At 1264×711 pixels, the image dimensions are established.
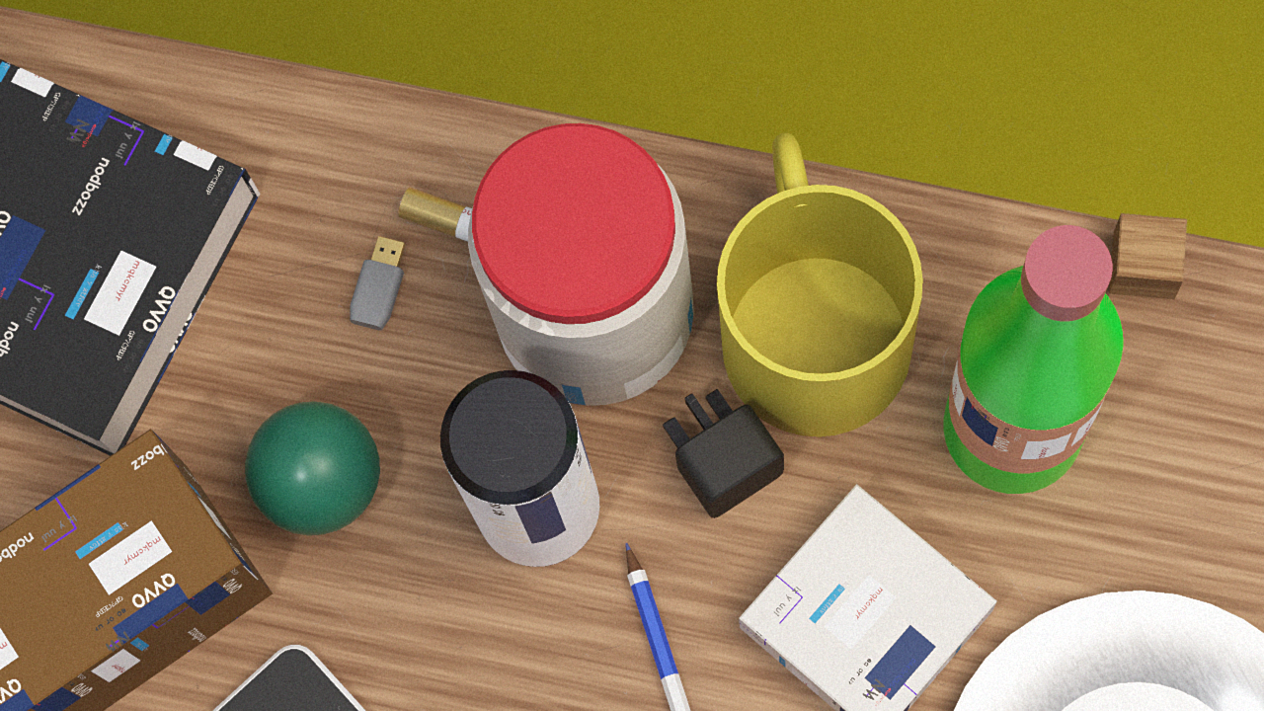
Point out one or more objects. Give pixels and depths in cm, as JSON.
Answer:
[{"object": "block", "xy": [1147, 256], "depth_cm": 113.7}, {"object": "ball", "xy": [312, 468], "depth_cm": 110.4}]

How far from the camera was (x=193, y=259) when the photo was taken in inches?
45.38

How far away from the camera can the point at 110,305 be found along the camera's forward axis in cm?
114.9

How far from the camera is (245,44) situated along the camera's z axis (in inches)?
78.75

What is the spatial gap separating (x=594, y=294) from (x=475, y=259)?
0.06 m

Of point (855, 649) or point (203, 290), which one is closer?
point (855, 649)

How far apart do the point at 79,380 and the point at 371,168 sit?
0.16m

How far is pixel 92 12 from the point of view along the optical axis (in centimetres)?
201.4

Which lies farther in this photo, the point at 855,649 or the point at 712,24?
the point at 712,24

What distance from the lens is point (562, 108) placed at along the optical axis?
1.97 metres

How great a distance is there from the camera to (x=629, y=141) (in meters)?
1.05

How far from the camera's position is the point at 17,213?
1.16m

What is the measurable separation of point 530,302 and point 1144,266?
27.6 cm

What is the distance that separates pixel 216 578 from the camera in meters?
1.08

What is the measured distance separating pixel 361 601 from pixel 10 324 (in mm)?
192

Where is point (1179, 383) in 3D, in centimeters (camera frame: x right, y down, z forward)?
(23.5, 1.2, 115.0)

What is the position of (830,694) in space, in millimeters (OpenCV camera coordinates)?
(81, 139, 1097)

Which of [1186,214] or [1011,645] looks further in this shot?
[1186,214]
